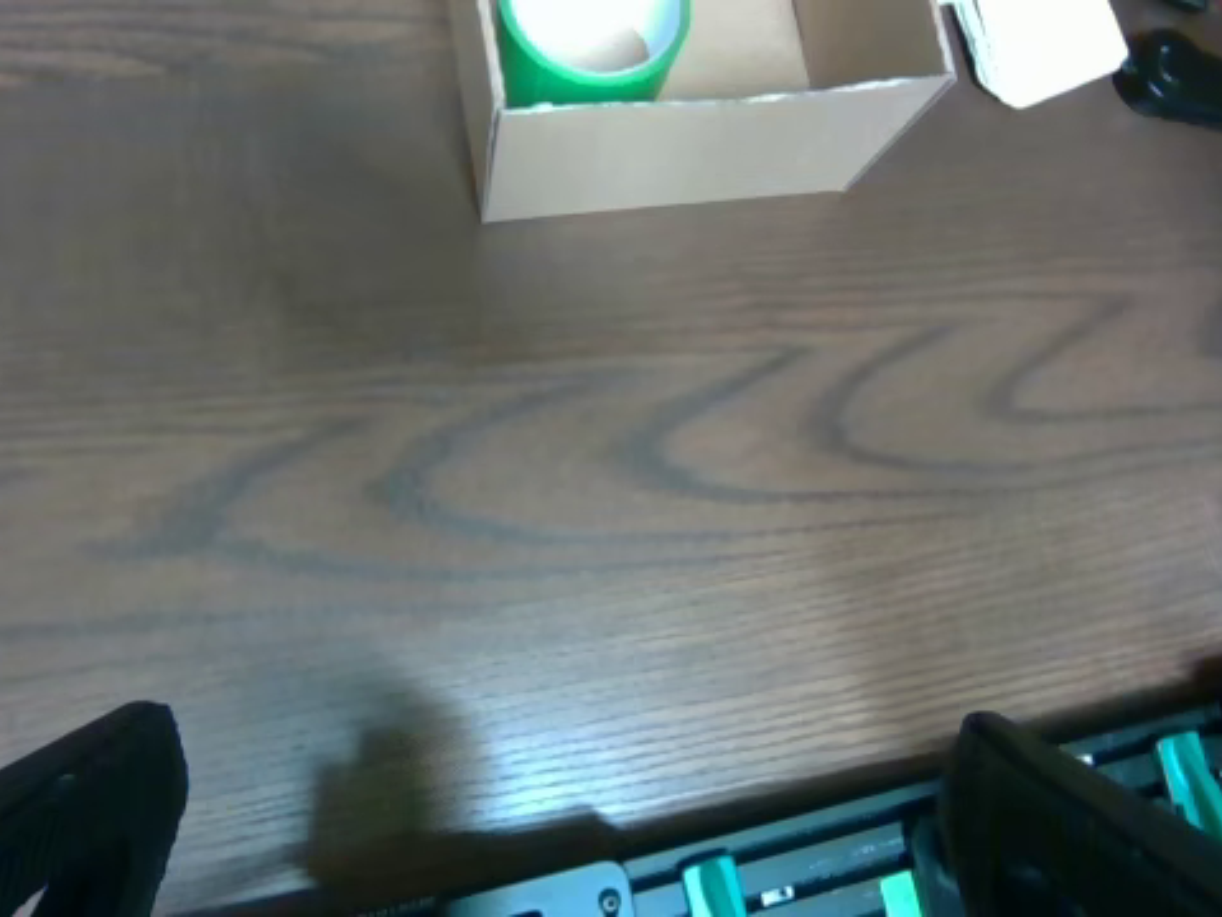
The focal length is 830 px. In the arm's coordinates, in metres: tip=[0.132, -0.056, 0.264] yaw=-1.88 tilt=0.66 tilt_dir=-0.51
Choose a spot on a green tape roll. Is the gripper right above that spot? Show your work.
Green tape roll: at (599, 42)
Going straight down, the gripper lands at: (459, 649)
Error right in the image: about 0.062 m
Error up in the image: about 0.304 m
Image right, in the arm's axes = (cos(yaw), sin(yaw)) = (cos(-1.88), sin(-1.88)) = (-0.304, -0.953)
Image up, in the arm's axes = (-sin(yaw), cos(yaw)) = (0.953, -0.304)
Move = error right * image right + error up * image up = 0.062 * (-0.304, -0.953) + 0.304 * (0.953, -0.304) = (0.271, -0.152) m
Goal = tip + move = (0.132, -0.056) + (0.271, -0.152) = (0.403, -0.208) m
Distance to move = sqrt(0.271^2 + (-0.152)^2) = 0.311 m
Lined up (within 0.02 m)? 0.311 >= 0.02, so no
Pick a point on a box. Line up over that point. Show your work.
Box: at (793, 118)
Going straight down, the gripper lands at: (459, 649)
Error right in the image: about 0.126 m
Error up in the image: about 0.214 m
Image right, in the arm's axes = (cos(yaw), sin(yaw)) = (cos(-1.88), sin(-1.88)) = (-0.304, -0.953)
Image up, in the arm's axes = (-sin(yaw), cos(yaw)) = (0.953, -0.304)
Move = error right * image right + error up * image up = 0.126 * (-0.304, -0.953) + 0.214 * (0.953, -0.304) = (0.166, -0.185) m
Goal = tip + move = (0.132, -0.056) + (0.166, -0.185) = (0.298, -0.241) m
Distance to move = sqrt(0.166^2 + (-0.185)^2) = 0.249 m
Lined up to begin with (within 0.02 m)? 0.249 >= 0.02, so no
